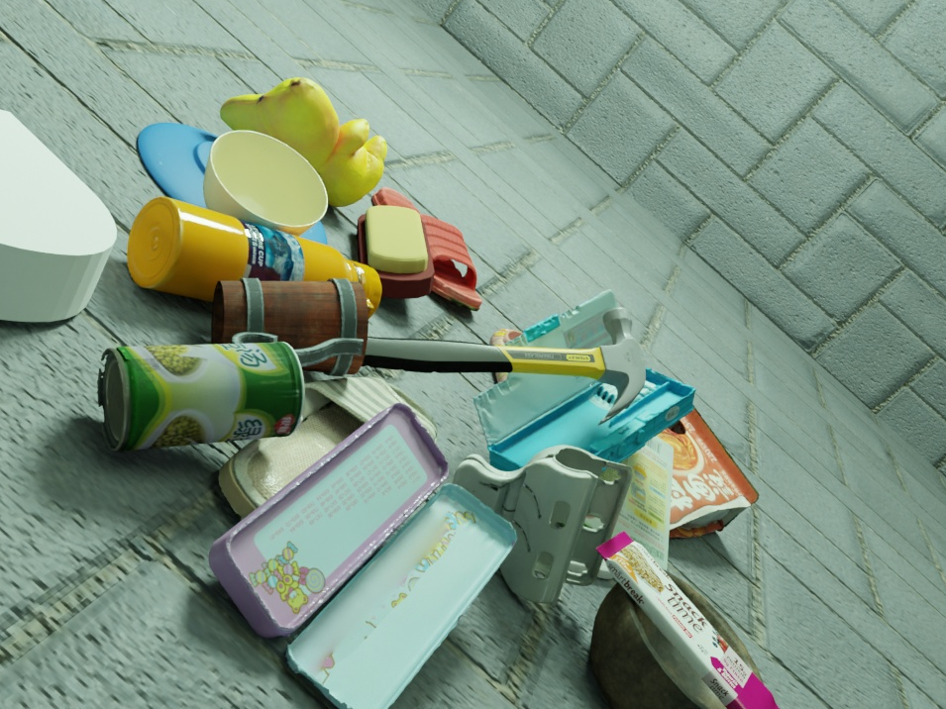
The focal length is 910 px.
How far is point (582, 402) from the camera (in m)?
0.893
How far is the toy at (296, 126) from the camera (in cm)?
105.9
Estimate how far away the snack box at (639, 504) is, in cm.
97.8
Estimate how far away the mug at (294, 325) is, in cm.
72.3
